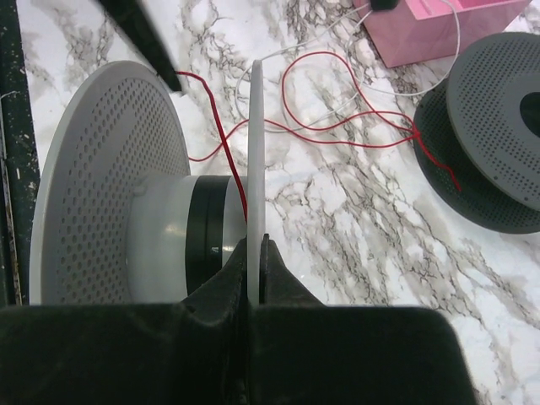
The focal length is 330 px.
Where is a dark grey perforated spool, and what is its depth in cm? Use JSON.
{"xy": [481, 202], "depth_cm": 34.5}
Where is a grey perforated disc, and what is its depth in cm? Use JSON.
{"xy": [494, 75], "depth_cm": 31.6}
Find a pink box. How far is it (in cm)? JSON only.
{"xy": [413, 33], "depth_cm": 33.7}
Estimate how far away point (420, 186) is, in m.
0.34
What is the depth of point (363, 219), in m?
0.33
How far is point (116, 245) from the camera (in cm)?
14.4
